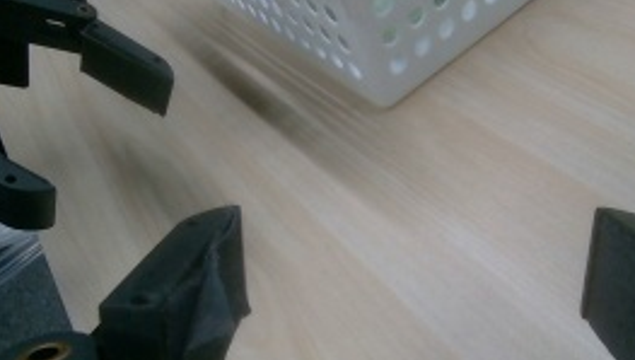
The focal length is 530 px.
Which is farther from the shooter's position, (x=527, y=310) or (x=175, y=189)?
(x=175, y=189)

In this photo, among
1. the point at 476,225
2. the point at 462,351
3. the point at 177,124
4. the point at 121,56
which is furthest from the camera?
the point at 177,124

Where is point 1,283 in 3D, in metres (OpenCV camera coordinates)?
(-0.743, 0.247, 1.298)

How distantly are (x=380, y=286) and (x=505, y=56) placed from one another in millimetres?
131

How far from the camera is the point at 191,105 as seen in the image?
314 mm

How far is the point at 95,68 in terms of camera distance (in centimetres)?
22.8

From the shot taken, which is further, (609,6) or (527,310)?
(609,6)

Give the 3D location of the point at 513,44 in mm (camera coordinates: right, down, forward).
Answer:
(96, -66, 250)

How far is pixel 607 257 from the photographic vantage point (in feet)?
0.293

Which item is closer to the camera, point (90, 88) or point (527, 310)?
point (527, 310)

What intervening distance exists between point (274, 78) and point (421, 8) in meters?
0.104

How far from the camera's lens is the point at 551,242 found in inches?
7.02

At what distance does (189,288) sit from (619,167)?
0.569 ft

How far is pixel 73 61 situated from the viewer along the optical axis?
0.406 m

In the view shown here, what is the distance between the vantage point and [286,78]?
29.8 cm

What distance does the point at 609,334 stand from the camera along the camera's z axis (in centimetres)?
8.9

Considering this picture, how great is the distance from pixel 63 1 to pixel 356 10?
116 mm

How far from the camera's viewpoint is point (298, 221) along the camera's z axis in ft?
0.745

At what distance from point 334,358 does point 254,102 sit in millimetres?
159

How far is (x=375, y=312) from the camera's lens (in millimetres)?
186

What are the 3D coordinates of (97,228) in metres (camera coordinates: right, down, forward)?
(-0.109, 0.024, 0.273)

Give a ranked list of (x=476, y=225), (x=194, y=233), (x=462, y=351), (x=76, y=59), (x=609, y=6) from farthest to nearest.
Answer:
(x=76, y=59) > (x=609, y=6) > (x=476, y=225) > (x=462, y=351) > (x=194, y=233)
